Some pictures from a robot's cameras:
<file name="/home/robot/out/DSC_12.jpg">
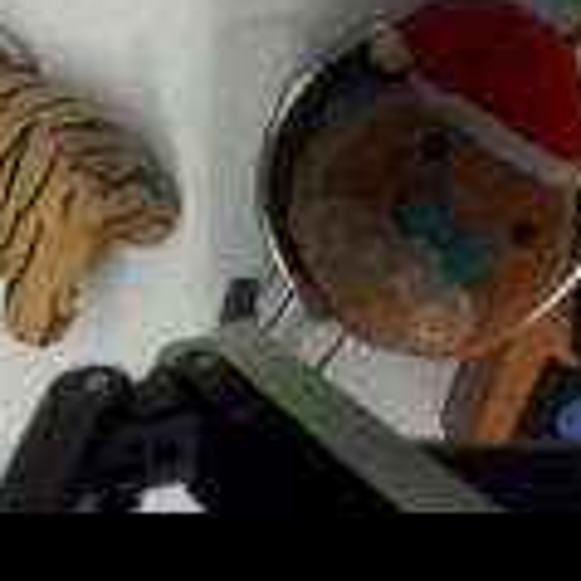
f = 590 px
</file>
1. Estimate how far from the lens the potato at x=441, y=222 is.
Somewhere near 0.186 m.
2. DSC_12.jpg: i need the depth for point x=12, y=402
Estimated at 0.330 m.
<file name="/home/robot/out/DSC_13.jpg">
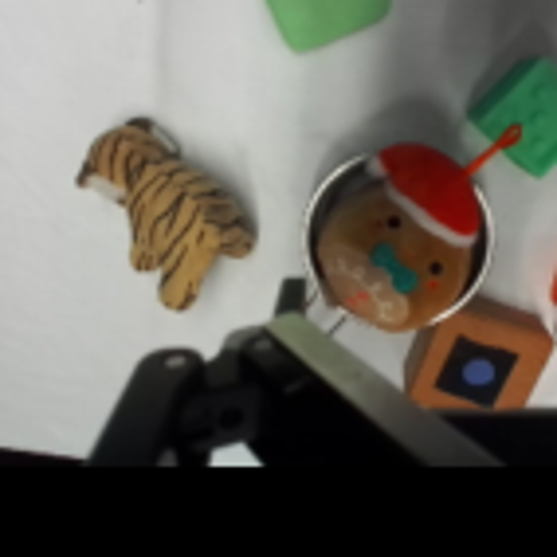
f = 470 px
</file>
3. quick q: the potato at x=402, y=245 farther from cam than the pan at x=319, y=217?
No.
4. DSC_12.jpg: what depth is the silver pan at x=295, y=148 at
I'd estimate 0.218 m.
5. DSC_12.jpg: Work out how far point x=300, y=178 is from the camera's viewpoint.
Looks like 0.210 m.
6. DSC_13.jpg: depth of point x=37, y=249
0.439 m.
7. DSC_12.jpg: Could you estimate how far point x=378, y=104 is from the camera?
About 0.193 m.
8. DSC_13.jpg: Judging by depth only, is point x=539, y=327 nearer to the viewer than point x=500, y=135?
No.
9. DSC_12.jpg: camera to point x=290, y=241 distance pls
It's roughly 0.229 m from the lens.
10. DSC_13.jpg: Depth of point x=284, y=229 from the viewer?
Estimated at 0.386 m.
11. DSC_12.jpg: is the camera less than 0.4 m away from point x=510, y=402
Yes.
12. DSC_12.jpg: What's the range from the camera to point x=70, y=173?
Maybe 0.194 m.
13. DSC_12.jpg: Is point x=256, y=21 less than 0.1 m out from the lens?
No.
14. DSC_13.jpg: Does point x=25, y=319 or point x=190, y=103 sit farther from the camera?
Point x=25, y=319, it's more distant.
